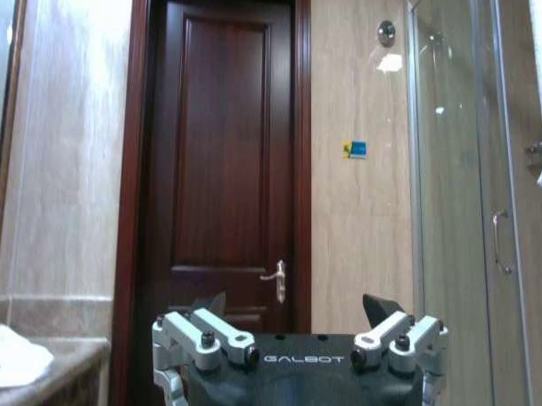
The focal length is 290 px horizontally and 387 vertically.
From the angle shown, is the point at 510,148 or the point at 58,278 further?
the point at 58,278

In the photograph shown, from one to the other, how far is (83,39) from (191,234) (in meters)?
0.747

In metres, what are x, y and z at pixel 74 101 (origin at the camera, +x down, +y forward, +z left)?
(-0.307, 1.200, 0.797)

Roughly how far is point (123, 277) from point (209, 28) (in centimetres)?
91.9

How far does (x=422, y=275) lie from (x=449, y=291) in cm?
15.0

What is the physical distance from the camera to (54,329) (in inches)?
42.63

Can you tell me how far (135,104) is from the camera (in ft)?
3.951

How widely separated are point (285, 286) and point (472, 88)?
0.905 m

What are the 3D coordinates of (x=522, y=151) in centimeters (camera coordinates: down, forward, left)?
(-11.4, 83.4, -74.5)

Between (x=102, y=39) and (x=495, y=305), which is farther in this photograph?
(x=102, y=39)

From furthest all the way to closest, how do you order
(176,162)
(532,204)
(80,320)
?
(176,162), (80,320), (532,204)

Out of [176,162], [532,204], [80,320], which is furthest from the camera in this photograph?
[176,162]

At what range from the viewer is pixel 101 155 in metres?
1.193

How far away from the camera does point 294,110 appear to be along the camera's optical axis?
1.306m

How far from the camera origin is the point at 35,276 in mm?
1114

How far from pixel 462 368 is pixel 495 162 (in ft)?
1.806

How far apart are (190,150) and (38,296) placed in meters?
0.703

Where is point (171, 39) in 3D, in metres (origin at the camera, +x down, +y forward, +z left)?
(-0.568, 1.363, 0.461)

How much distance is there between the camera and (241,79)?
1.380 meters

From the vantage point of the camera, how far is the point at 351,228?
4.067 ft

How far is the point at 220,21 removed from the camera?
54.98 inches

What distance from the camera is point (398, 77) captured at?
1.352m
